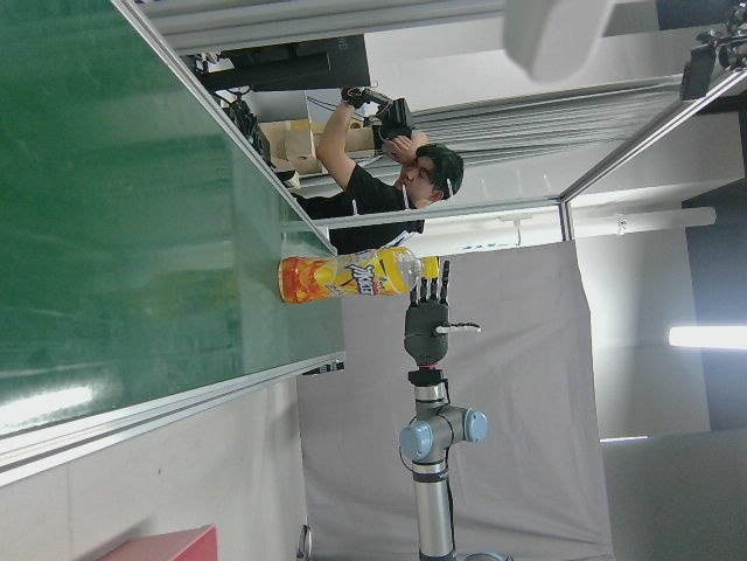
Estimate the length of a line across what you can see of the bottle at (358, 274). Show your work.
Actual size ≈ 5.7 cm
Edges: (356, 254), (360, 293)
Apparent size = √((360 − 356)² + (293 − 254)²) = 39 px
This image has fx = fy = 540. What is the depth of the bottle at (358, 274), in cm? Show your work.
Depth = focal length × actual size ÷ apparent size = 540 × 5.7 ÷ 39 = 78.9 cm
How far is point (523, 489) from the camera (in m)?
1.640
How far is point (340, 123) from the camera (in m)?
2.060
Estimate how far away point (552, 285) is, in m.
1.690
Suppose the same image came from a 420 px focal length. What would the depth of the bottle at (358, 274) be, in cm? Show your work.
Depth = focal length × actual size ÷ apparent size = 420 × 5.7 ÷ 39 = 61.4 cm
